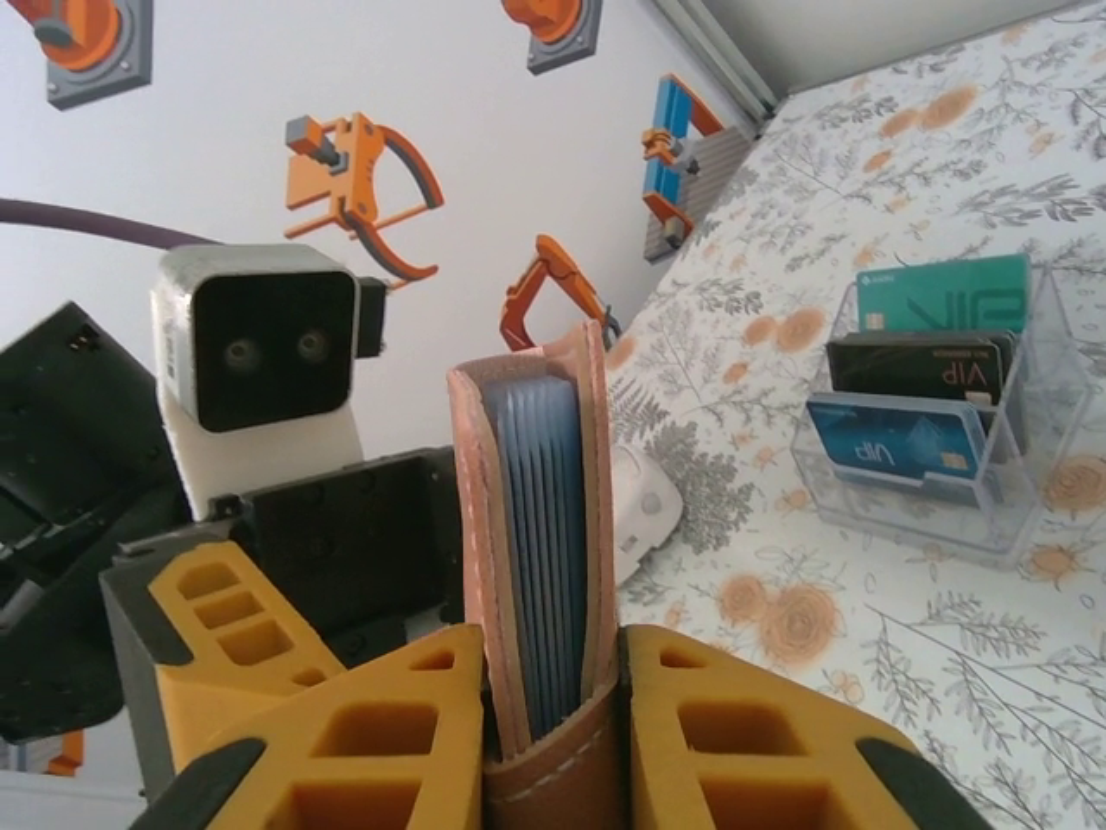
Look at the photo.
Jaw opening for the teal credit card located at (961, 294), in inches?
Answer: 1.2in
